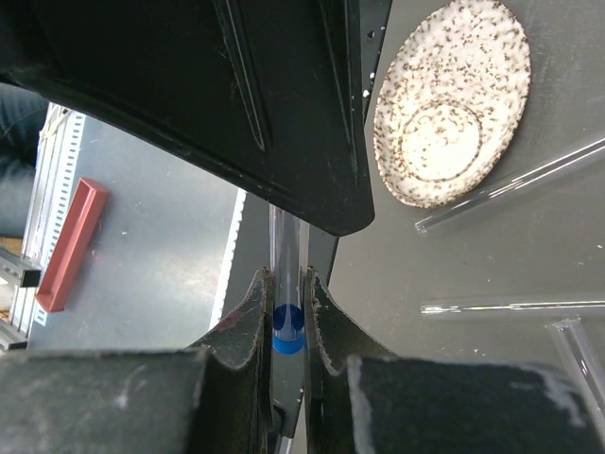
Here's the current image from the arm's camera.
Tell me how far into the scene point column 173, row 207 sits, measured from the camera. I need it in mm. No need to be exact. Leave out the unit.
461

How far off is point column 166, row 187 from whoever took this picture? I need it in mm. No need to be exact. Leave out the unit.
470

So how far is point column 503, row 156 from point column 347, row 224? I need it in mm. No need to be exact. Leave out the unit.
238

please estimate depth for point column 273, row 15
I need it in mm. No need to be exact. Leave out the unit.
76

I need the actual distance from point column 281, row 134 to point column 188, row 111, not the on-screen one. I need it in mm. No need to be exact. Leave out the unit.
21

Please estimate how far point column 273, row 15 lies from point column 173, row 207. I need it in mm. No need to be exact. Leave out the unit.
416

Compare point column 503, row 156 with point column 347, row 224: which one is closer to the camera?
point column 347, row 224

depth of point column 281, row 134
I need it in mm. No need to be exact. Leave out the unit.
84

